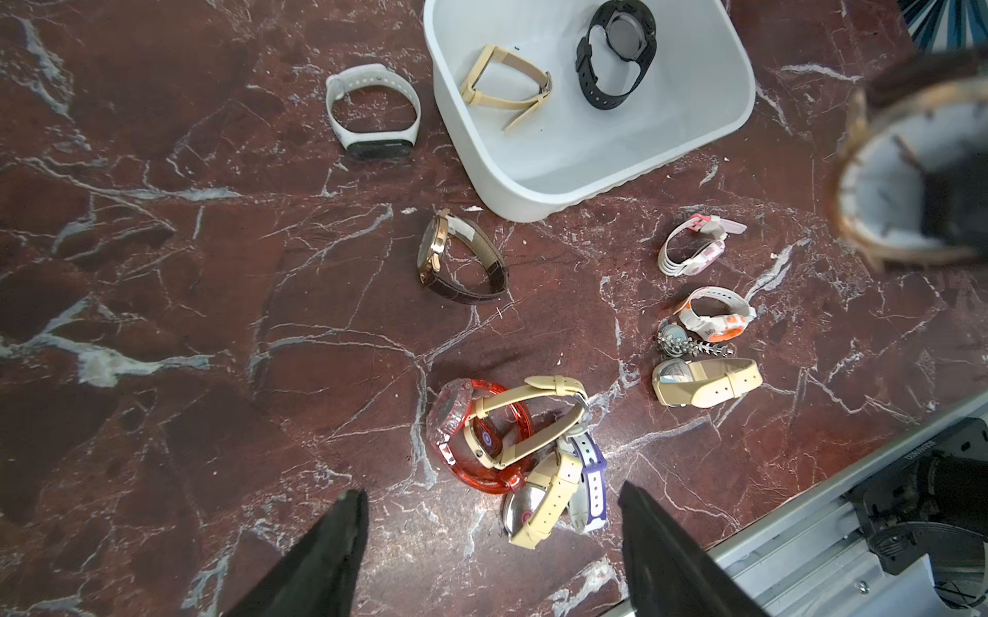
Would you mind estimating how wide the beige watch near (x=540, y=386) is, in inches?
about 1.6 inches
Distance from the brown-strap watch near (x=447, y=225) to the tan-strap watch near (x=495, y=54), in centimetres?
about 15.6 centimetres
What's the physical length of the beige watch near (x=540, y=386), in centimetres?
about 7.9 centimetres
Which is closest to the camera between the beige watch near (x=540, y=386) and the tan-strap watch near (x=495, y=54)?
the beige watch
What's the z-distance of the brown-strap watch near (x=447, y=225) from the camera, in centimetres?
about 23.0 centimetres
